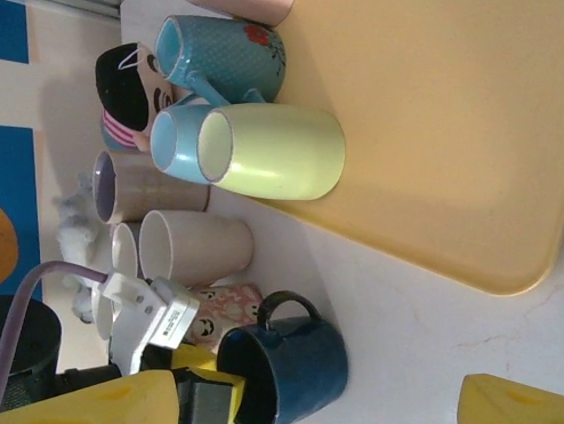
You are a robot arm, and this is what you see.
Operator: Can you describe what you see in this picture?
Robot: Several mugs and cups, a doll with black hair and a yellowish tray sit on a pale surface, with yellow gripper fingers at the edge of the view.
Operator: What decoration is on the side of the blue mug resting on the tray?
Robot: A red flower
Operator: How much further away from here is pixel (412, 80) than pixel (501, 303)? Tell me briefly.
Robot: The additional distance from the camera to pixel (412, 80), beyond pixel (501, 303), is 5.1 centimeters.
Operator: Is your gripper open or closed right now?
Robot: Open
